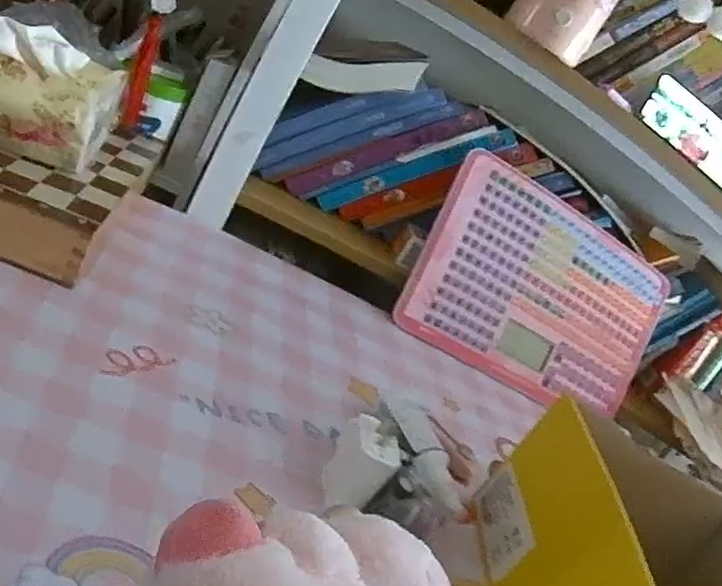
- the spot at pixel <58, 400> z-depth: 37.3 cm
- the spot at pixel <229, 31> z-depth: 82.5 cm
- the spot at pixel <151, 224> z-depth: 63.3 cm
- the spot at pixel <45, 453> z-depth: 33.2 cm
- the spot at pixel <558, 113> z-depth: 92.4 cm
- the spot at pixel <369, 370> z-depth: 61.9 cm
